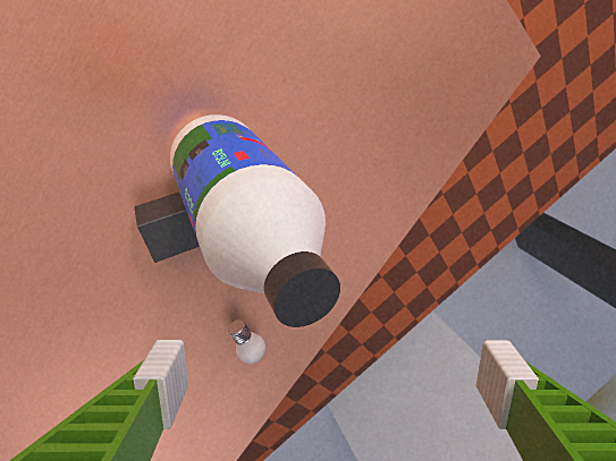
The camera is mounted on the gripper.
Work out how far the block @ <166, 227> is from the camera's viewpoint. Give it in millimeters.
Approx. 275 mm.
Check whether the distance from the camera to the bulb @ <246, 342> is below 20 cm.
No.
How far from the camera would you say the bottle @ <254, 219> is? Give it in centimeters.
Approx. 17.9 cm.
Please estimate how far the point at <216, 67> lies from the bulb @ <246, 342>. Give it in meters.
Approx. 0.240 m.
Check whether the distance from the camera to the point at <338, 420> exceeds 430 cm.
No.
